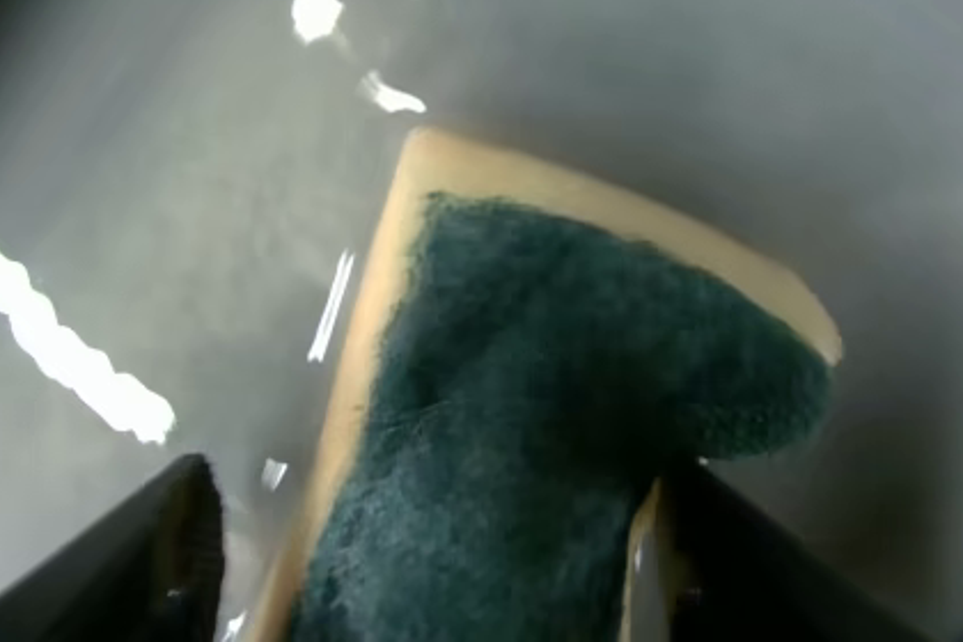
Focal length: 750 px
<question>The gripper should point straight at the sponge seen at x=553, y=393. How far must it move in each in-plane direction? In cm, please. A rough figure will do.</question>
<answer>1 cm to the right, then 2 cm up</answer>
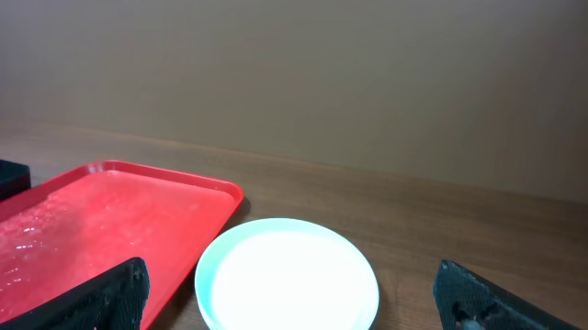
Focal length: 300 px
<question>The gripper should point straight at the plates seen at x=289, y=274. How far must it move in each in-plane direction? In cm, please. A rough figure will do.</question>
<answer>0 cm to the left, then 18 cm down</answer>
